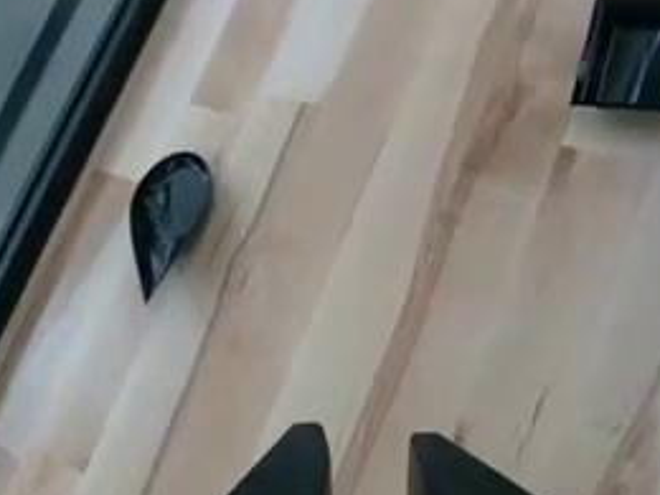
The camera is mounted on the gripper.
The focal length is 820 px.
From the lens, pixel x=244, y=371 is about 16 in away.
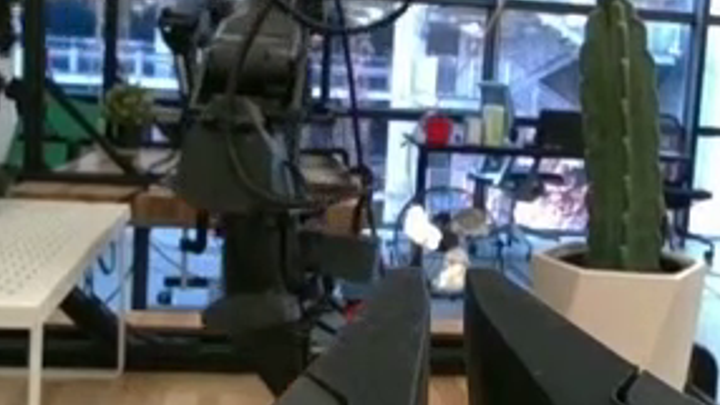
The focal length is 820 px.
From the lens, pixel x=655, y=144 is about 27 in away.
